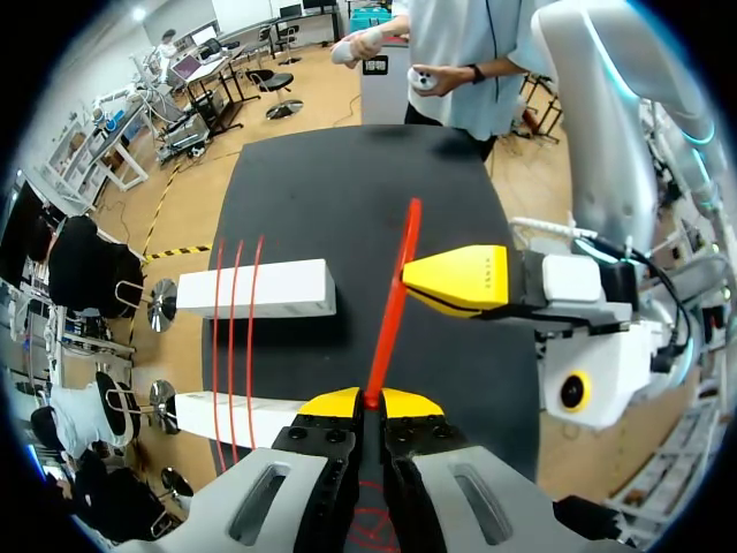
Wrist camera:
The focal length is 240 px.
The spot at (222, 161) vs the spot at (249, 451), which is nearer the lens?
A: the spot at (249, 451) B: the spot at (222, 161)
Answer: A
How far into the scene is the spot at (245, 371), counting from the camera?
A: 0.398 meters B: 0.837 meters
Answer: A
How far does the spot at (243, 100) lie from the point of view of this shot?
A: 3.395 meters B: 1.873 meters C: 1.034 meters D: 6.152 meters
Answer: B
